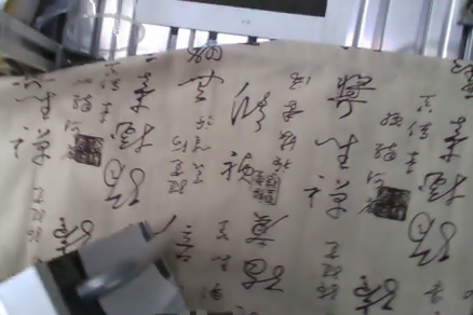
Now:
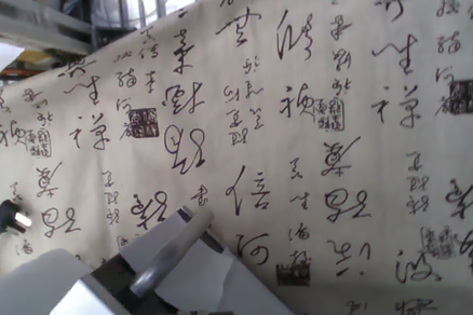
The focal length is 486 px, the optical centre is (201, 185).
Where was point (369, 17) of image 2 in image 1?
[320, 109]
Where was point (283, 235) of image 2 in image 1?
[197, 291]
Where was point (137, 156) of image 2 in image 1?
[73, 181]
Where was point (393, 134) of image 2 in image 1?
[318, 220]
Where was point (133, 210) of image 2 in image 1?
[55, 233]
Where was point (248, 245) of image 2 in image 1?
hidden
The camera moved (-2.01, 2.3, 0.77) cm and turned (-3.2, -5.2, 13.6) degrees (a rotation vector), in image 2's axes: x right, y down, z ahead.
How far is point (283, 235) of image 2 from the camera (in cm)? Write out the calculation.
Match in image 1: (197, 291)
Lens distortion: small
Without the rotation = (197, 291) rotated by (3.2, 5.2, -13.6) degrees = (262, 256)
Shift in x = 262 - 283 = -21 px
Pixels from centre = 262 - 201 = 61 px
Depth = (focal length × move right - pixels from centre × move ahead) / shift = (486 × (-2.01) - 61 × 0.77) / (-21) = (-976.86 - 46.97) / (-21) = -1023.83 / (-21) = 48.8 cm
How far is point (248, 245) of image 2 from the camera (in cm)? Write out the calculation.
Match in image 1: hidden, so can't triangulate
Estimated depth ≈ 49.4 cm
